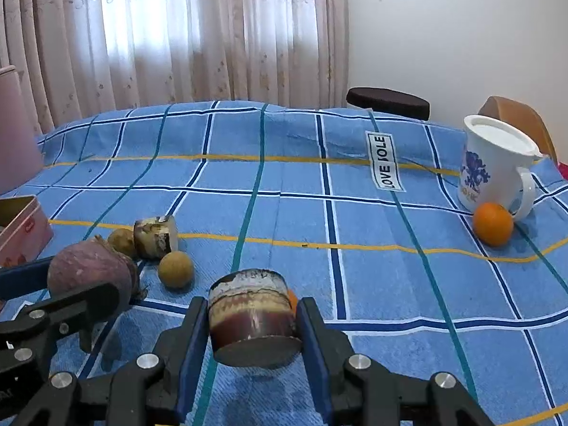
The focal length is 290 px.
Looking through the camera, the orange is about 21 cm away.
The physical width of the short brown-and-cream cut cylinder comes out to 3 cm.
The orange at x=494, y=223 and the white mug at x=491, y=168 sit about 6 cm from each other.
As the crow flies, the short brown-and-cream cut cylinder at x=252, y=311 to the tin at x=13, y=225 is 25 cm.
Of the short brown-and-cream cut cylinder and the white mug, nearest the camera position is the short brown-and-cream cut cylinder.
The estimated depth of the tin from the camera is 21 cm.
